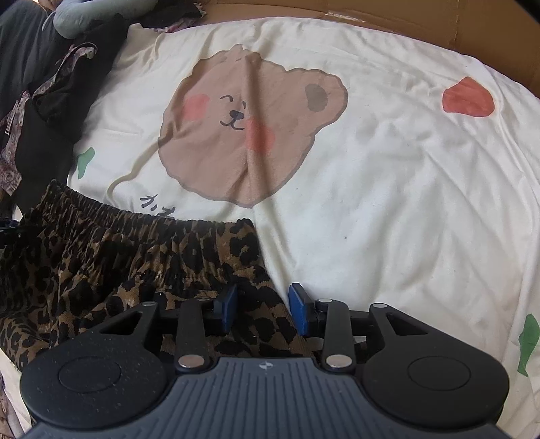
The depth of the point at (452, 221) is 149 millimeters.
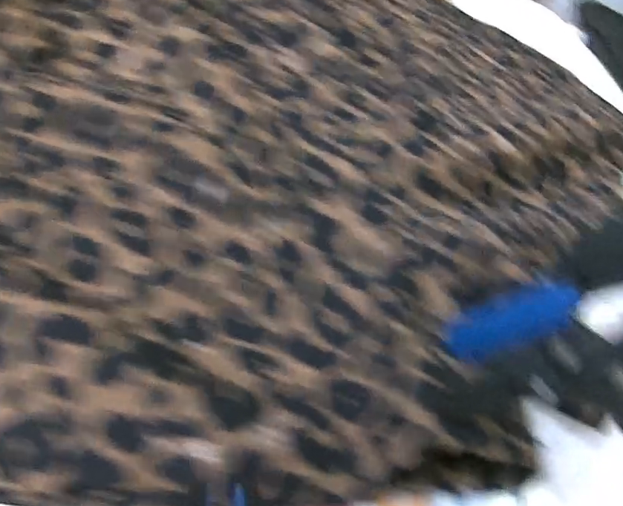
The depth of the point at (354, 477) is 207 millimeters.
